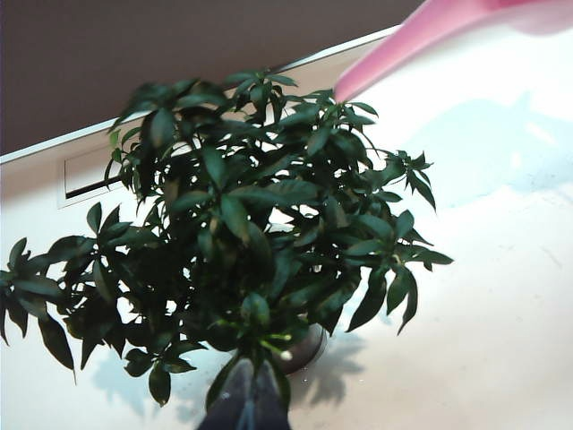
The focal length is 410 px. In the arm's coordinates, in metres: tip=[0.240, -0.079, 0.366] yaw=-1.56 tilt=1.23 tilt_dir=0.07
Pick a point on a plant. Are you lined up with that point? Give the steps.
Plant: at (242, 224)
Spot straight below the gripper: below the picture
Error right in the picture ≈ -0.016 m
Error up in the picture ≈ 0.070 m
Picture right, in the arm's axes = (cos(yaw), sin(yaw)) = (cos(-1.56), sin(-1.56)) = (0.011, -1.000)
Picture up, in the arm's axes = (-sin(yaw), cos(yaw)) = (1.000, 0.011)
Move = error right · picture right + error up · picture up = -0.016 · (0.011, -1.000) + 0.070 · (1.000, 0.011) = (0.070, 0.017) m
Target = tip + move = (0.240, -0.079) + (0.070, 0.017) = (0.310, -0.062) m
Distance to move = √(0.070² + 0.017²) = 0.072 m
Lined up (within 0.02 m)? 0.072 ≥ 0.02, so no
